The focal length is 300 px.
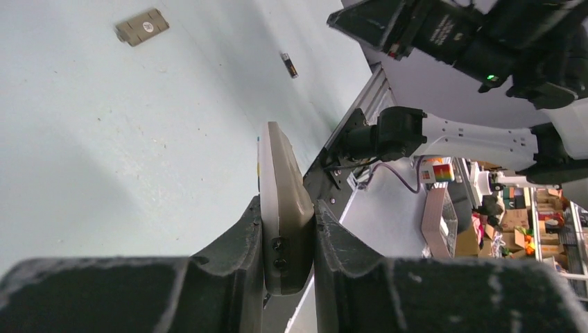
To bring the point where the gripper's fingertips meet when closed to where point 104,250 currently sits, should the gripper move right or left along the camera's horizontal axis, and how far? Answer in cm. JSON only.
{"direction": "left", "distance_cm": 17.5}

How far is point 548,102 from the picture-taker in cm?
32.6

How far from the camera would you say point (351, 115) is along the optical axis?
0.63m

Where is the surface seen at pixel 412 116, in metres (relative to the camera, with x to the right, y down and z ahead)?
(0.198, -0.085, 0.506)

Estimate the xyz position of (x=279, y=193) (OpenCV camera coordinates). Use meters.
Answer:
(-0.006, 0.010, 0.109)

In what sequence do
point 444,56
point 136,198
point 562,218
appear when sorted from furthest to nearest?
point 562,218 > point 444,56 > point 136,198

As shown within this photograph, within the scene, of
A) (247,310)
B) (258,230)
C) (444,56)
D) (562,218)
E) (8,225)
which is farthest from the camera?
(562,218)

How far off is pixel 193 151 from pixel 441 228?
775mm

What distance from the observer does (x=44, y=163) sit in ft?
0.81

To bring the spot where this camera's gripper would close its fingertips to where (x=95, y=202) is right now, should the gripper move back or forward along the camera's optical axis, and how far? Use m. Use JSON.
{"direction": "forward", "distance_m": 0.122}

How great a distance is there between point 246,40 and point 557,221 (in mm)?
4472

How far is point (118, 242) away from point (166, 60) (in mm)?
204

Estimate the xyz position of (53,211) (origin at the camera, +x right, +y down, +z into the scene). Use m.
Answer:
(-0.204, 0.037, 0.247)

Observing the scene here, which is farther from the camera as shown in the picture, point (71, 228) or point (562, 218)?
point (562, 218)

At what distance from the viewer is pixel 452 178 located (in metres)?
0.84

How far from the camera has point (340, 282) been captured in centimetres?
6.0

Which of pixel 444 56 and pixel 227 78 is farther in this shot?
pixel 227 78

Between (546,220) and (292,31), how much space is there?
171.77 inches

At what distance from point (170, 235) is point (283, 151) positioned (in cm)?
24.9

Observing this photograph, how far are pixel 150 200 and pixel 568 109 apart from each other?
50.7 centimetres

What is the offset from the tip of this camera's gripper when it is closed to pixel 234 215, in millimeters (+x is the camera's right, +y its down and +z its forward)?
(-78, 44, 238)

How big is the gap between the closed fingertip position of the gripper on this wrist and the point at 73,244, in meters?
0.22

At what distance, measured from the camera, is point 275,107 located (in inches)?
18.46

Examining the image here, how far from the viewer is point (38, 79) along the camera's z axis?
250 mm

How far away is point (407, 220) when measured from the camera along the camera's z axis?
0.81 meters

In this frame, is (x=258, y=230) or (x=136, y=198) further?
(x=136, y=198)

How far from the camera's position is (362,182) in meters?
0.64
